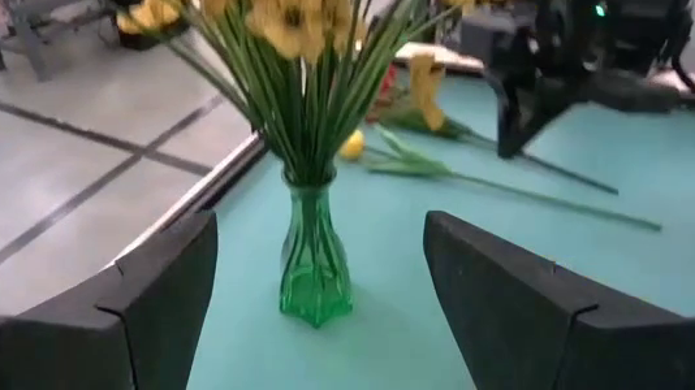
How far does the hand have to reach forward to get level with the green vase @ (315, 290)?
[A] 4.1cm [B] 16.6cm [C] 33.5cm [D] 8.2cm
[B] 16.6cm
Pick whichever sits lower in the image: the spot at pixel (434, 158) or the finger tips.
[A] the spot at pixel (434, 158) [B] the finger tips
[B] the finger tips
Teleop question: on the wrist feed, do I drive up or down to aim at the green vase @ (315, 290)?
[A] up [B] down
[B] down
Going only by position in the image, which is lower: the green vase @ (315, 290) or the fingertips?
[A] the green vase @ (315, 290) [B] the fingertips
[A] the green vase @ (315, 290)
